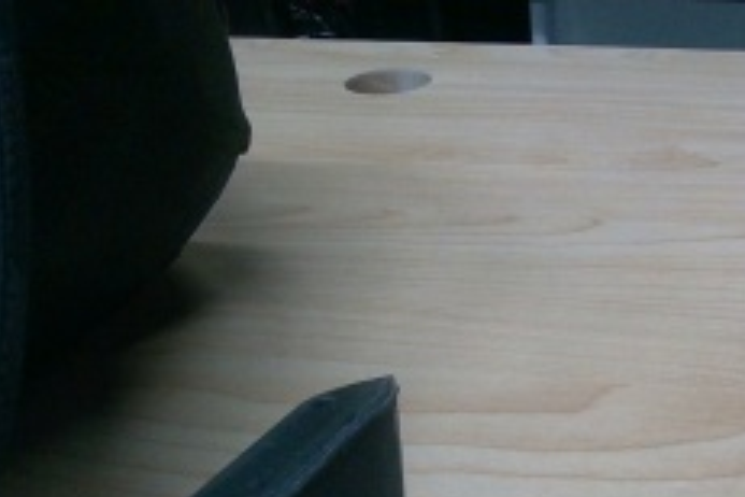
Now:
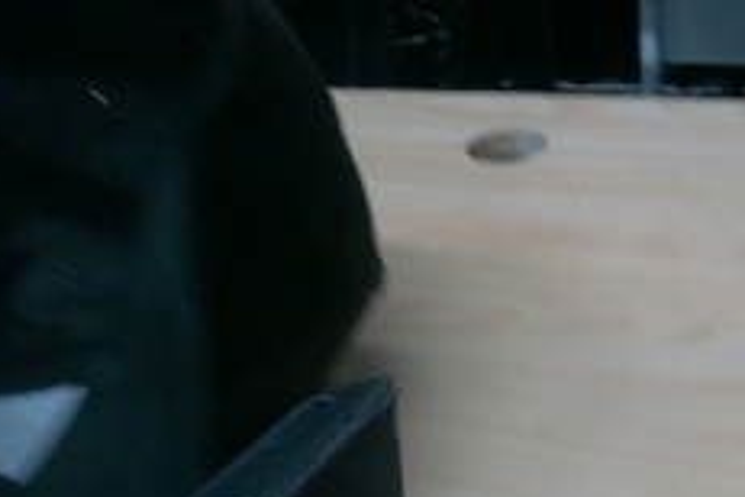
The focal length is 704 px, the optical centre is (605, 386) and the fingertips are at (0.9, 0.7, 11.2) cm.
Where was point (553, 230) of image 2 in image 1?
[436, 147]
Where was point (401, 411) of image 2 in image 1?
[270, 299]
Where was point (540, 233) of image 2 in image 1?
[423, 149]
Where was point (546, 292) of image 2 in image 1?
[430, 195]
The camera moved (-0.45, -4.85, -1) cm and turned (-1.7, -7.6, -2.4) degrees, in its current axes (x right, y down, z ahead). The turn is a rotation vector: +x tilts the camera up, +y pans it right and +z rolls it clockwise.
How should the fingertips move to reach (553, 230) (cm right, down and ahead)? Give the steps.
Match in image 1: (436, 147)
Lens distortion: small
With the camera's turn undone = (436, 147) rotated by (1.7, 7.6, 2.4) degrees = (541, 124)
Parallax in y = 124 - 230 = -106 px
Pixels from centre = 124 - 386 = -262 px
Depth = (focal length · move down - pixels from centre · move ahead) / parallax = (704 · (-4.85) - (-262) · (-1)) / (-106) = (-3414.4 - 262) / (-106) = -3676.4 / (-106) = 34.7 cm
Right of the camera = (x - centre x) · depth / focal length = (553 - 605) · 34.7 / 704 = -2.6 cm
Down from the camera = (y - centre y) · depth / focal length = (230 - 386) · 34.7 / 704 = -7.7 cm
From the fingertips = (right, down, depth) - fingertips = (-2.6, -7.7, 34.7) - (0.9, 0.7, 11.2) = (-3.5, -8.4, 23.5) cm
Would closing now pinch that exact spot? no
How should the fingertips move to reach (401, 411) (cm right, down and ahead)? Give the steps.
Match in image 1: (270, 299)
Lens distortion: small
With the camera's turn undone = (270, 299) rotated by (1.7, 7.6, 2.4) degrees = (381, 271)
Parallax in y = 271 - 411 = -140 px
Pixels from centre = 271 - 386 = -115 px
Depth = (focal length · move down - pixels from centre · move ahead) / parallax = (704 · (-4.85) - (-115) · (-1)) / (-140) = (-3414.4 - 115) / (-140) = -3529.4 / (-140) = 25.2 cm
Right of the camera = (x - centre x) · depth / focal length = (401 - 605) · 25.2 / 704 = -7.3 cm
Down from the camera = (y - centre y) · depth / focal length = (411 - 386) · 25.2 / 704 = 0.9 cm
From the fingertips = (right, down, depth) - fingertips = (-7.3, 0.9, 25.2) - (0.9, 0.7, 11.2) = (-8.2, 0.2, 14.0) cm
Would closing now pinch that exact spot? no
